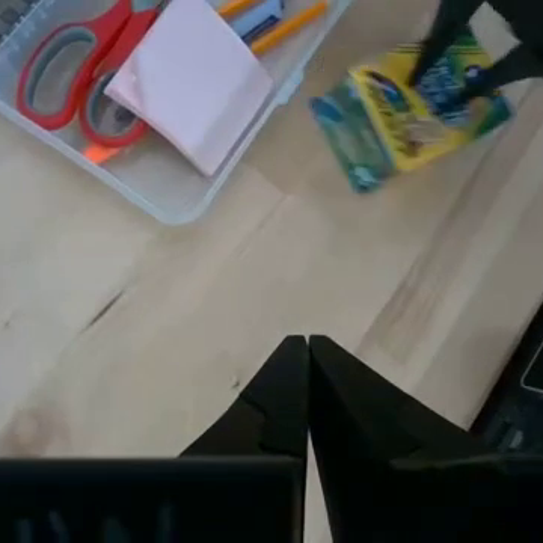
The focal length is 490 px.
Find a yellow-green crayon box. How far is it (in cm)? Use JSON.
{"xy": [383, 127], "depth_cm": 31.8}
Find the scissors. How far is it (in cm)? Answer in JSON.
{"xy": [116, 29], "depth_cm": 27.4}
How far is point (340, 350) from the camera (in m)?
0.095
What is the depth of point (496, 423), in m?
0.326
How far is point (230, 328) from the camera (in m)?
0.301
